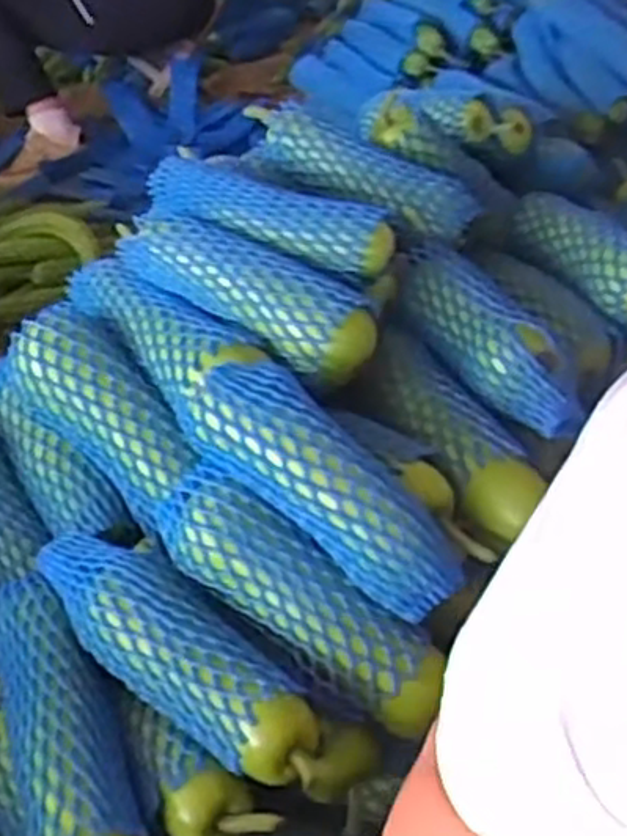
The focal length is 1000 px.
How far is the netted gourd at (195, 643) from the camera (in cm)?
70.0
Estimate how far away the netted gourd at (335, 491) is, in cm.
70.2
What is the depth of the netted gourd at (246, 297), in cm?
83.1
